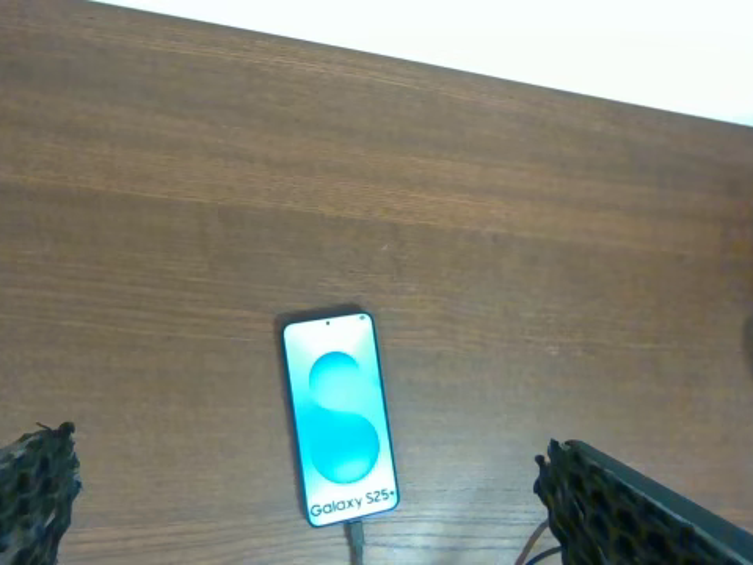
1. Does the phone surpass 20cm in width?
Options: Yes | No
No
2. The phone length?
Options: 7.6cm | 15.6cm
15.6cm
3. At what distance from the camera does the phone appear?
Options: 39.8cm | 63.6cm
39.8cm
